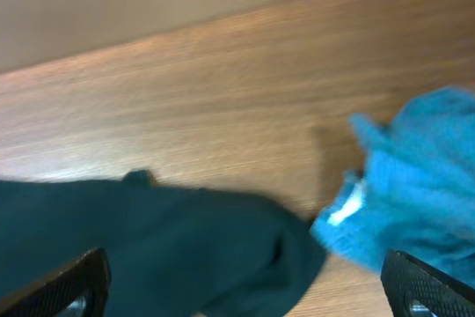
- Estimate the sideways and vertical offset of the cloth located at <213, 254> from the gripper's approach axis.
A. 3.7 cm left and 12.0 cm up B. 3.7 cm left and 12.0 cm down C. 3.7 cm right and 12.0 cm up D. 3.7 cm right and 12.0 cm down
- B.
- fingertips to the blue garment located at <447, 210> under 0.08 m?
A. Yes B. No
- B.
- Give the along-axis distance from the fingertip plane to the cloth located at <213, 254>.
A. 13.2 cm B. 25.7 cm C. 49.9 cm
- A.
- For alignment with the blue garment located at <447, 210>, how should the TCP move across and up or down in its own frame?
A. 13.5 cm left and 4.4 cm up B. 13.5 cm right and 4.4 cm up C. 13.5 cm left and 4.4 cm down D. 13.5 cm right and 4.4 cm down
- D.
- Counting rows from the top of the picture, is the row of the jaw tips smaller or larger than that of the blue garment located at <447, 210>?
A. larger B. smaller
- A.
